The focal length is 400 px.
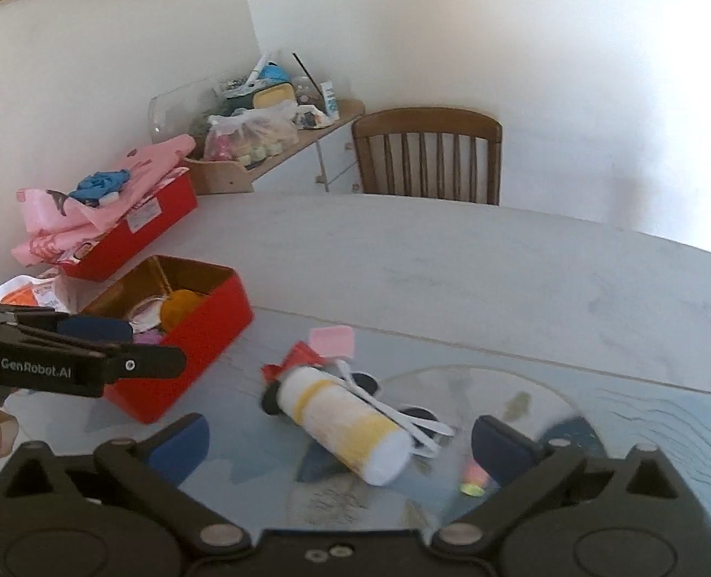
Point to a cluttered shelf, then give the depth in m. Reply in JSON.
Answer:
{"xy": [264, 117], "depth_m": 0.878}

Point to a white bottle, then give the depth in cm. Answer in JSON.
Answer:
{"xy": [346, 426], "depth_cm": 26.4}

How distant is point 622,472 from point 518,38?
3.838 ft

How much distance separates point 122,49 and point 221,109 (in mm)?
328

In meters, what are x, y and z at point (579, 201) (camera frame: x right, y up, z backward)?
(0.680, 0.276, -1.087)

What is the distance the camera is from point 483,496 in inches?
9.62

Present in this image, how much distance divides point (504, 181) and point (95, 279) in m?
1.116

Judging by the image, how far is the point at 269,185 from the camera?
86.2cm

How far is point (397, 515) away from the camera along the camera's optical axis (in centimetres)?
24.5

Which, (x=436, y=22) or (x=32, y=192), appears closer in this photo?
(x=32, y=192)

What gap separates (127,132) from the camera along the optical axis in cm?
83.4

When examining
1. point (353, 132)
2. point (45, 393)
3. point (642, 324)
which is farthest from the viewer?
point (353, 132)

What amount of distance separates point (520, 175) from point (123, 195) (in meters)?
1.056

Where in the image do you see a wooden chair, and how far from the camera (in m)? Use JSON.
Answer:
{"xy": [427, 155], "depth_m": 1.173}

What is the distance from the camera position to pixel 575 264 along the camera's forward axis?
1.450ft

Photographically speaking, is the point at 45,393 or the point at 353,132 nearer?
the point at 45,393

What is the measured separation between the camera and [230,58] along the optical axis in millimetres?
1100

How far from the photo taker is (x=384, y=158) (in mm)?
1225

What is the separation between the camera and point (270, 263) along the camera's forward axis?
54.8cm

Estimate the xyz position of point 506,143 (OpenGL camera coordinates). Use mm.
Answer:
(446, 436, -1096)
